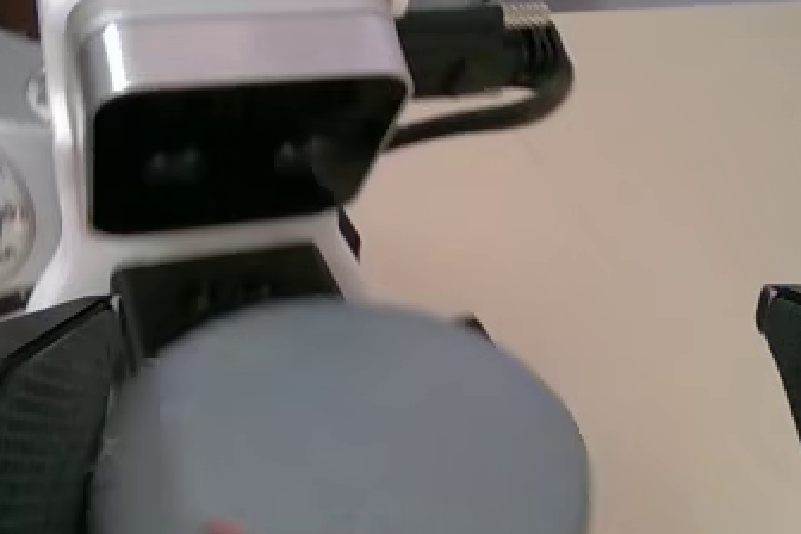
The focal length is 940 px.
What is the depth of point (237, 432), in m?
0.09
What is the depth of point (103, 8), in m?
0.11
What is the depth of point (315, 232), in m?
0.15
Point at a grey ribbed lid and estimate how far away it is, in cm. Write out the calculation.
Pixel: (318, 432)
Opposite edges: (94, 492), (587, 492)
Span in the image = 587 - 94 = 493 px
True span ≈ 4.6 cm
Distance from the camera = focal length · true span / span in the image = 940 · 4.6 / 493 = 8.8 cm
